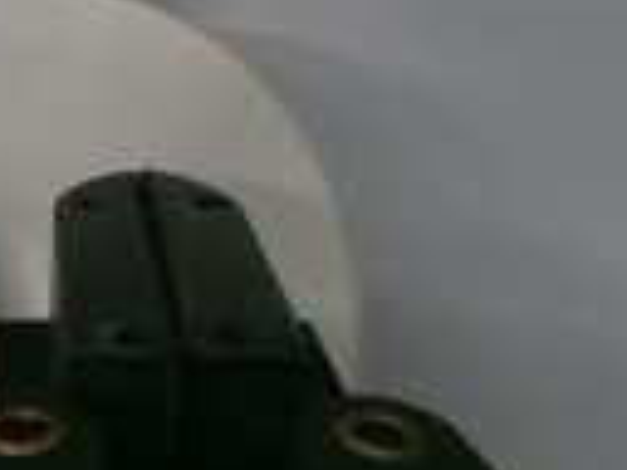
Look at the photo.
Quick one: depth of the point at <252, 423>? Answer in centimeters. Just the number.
7.4
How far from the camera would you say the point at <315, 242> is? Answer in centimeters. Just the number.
12.2
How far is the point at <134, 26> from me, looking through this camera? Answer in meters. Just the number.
0.136
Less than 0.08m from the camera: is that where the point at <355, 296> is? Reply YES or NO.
NO
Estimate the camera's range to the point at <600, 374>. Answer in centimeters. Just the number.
14.2
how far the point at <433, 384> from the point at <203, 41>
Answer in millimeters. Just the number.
52
